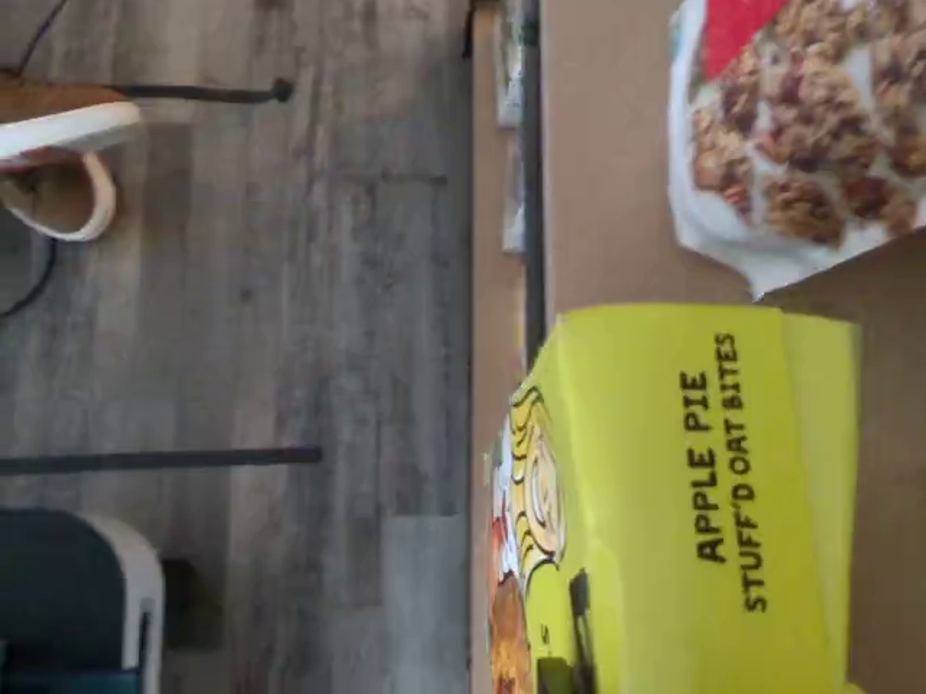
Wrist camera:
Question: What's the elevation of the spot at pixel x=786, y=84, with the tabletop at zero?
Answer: 3.2 inches

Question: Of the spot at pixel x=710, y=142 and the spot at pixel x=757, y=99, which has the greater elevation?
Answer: the spot at pixel x=757, y=99

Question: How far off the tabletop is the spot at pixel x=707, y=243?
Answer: 0.7 inches

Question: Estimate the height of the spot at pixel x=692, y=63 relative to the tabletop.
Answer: 1.4 inches

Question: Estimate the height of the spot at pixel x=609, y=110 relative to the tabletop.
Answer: 0.0 inches

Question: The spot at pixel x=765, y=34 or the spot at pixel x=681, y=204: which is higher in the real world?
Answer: the spot at pixel x=765, y=34

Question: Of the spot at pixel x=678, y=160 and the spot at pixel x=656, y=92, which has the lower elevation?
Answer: the spot at pixel x=656, y=92

